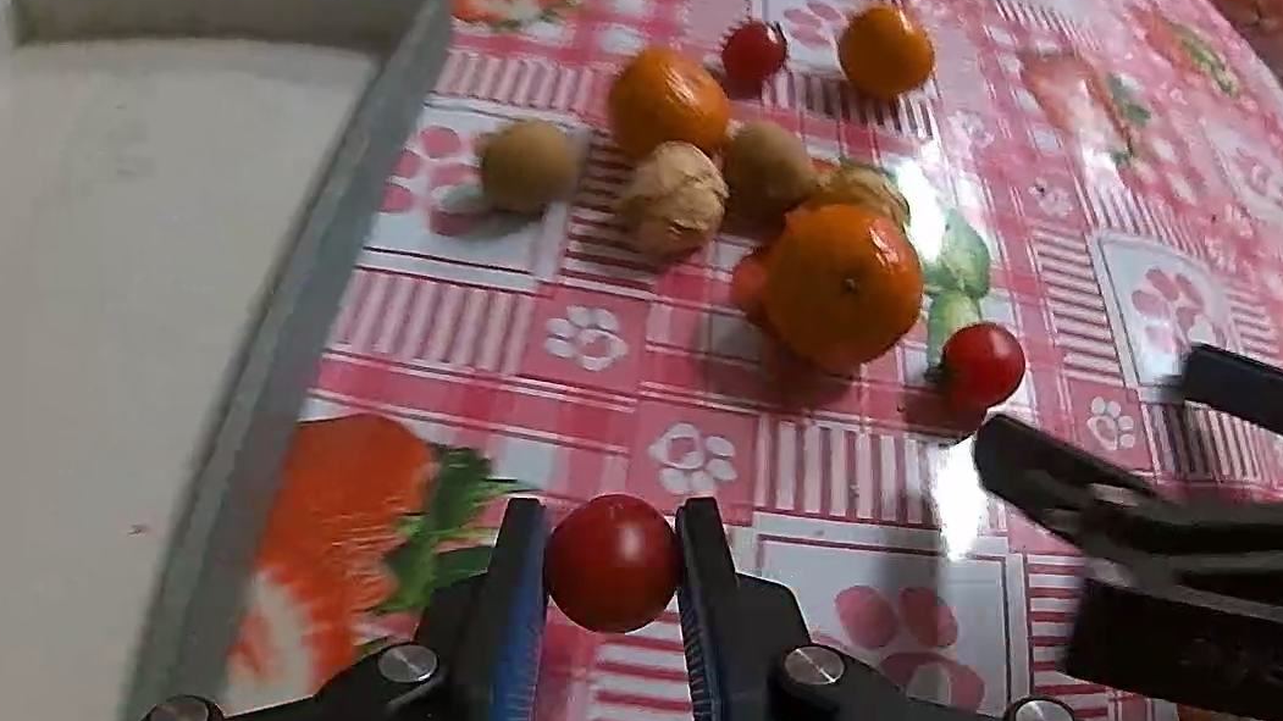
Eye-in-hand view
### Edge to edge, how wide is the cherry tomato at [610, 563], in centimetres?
about 2.2 centimetres

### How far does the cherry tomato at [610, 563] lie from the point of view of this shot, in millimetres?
about 110 millimetres

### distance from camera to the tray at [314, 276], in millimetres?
about 159 millimetres

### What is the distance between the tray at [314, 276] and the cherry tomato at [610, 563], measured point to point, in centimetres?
about 9.5 centimetres

